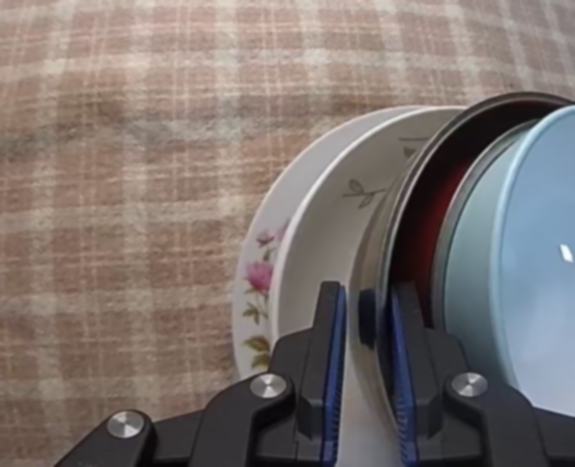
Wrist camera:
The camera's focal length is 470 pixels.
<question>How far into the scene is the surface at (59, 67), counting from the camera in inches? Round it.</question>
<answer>8</answer>
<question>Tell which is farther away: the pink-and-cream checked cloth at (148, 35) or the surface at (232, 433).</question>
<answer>pink-and-cream checked cloth at (148, 35)</answer>
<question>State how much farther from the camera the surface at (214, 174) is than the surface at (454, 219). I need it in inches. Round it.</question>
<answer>4</answer>
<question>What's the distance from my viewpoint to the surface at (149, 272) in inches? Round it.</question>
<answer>8</answer>
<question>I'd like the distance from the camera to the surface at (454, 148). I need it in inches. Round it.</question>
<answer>5</answer>
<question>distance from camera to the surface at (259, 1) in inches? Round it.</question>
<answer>9</answer>
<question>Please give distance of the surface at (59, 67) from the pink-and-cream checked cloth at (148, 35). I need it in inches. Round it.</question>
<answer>2</answer>
